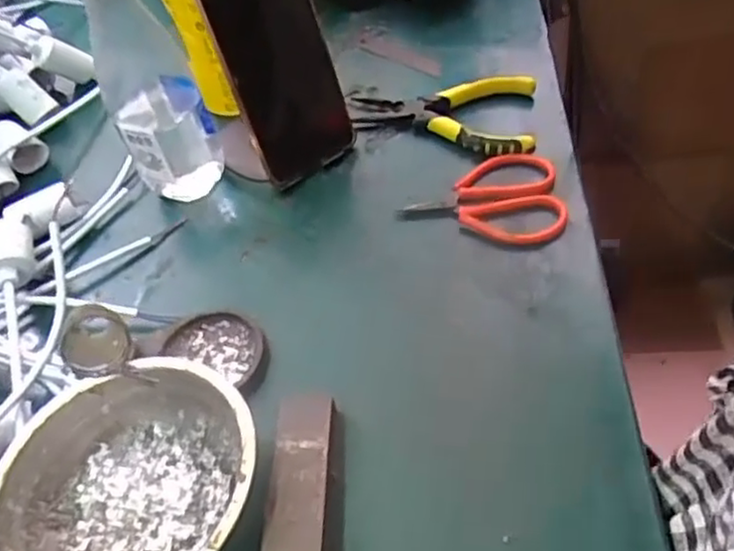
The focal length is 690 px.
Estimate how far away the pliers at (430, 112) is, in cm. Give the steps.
Opposite edges: (349, 110), (536, 90)
Actual size across the view ≈ 14.8 cm
Size in pixels = sqrt((536 - 349)^2 + (110 - 90)^2) = 188 px
Distance from the camera = focal length * actual size / size in pixels = 690 * 14.8 / 188 = 54.3 cm
